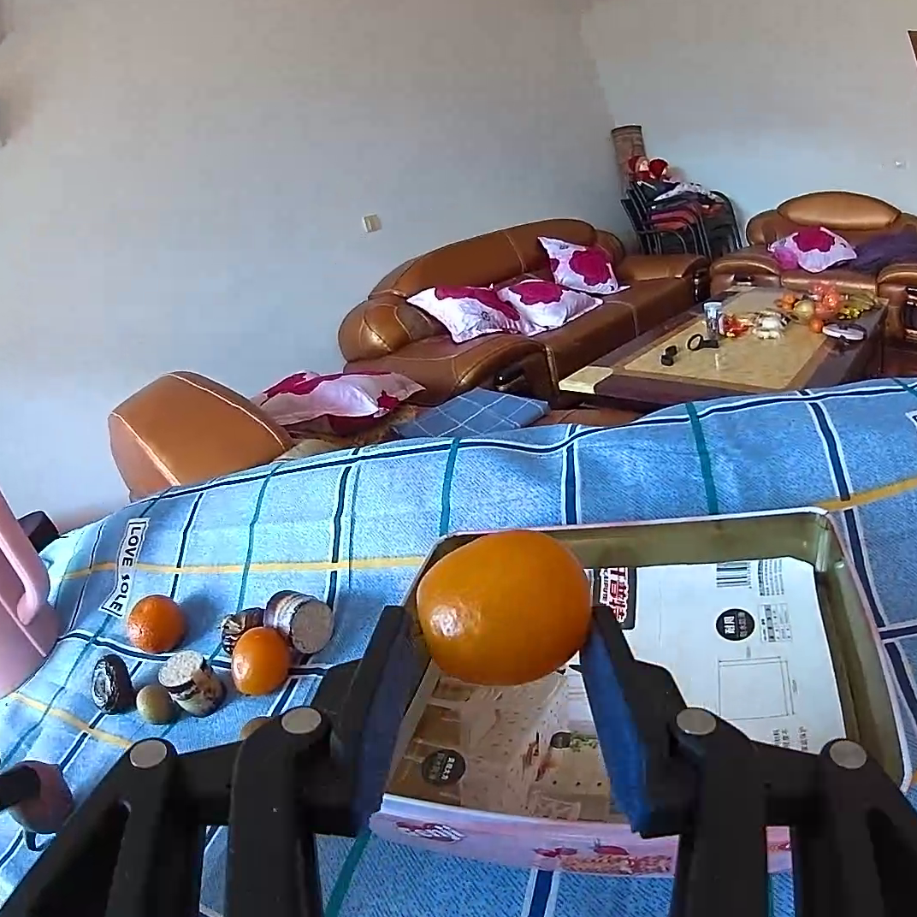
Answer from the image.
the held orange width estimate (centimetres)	3.8
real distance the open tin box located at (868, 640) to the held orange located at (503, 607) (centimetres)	14.4
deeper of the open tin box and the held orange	open tin box
